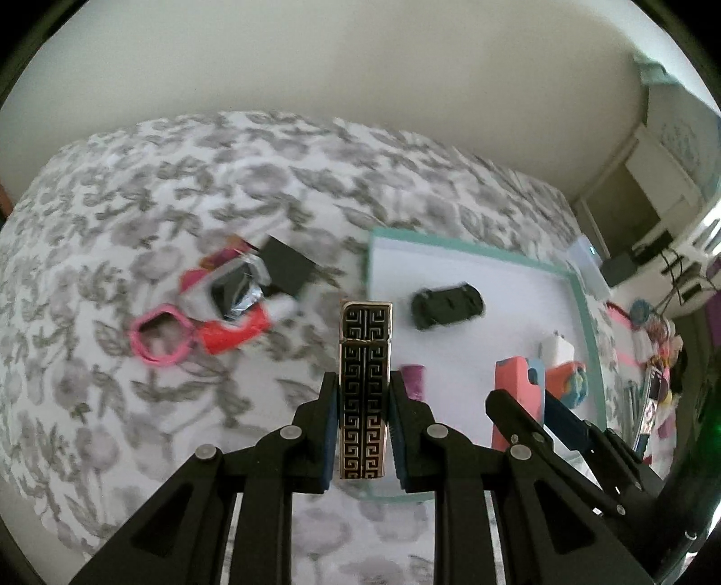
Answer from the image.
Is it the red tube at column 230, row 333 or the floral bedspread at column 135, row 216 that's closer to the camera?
the red tube
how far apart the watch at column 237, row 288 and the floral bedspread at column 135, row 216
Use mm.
231 millimetres
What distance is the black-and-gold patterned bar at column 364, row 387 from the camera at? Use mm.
105 millimetres
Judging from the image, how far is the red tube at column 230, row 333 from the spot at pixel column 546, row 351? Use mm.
299 millimetres
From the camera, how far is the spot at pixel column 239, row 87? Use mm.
337 millimetres
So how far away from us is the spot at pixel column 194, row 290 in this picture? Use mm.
155 millimetres
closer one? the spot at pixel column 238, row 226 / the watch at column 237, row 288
the watch at column 237, row 288
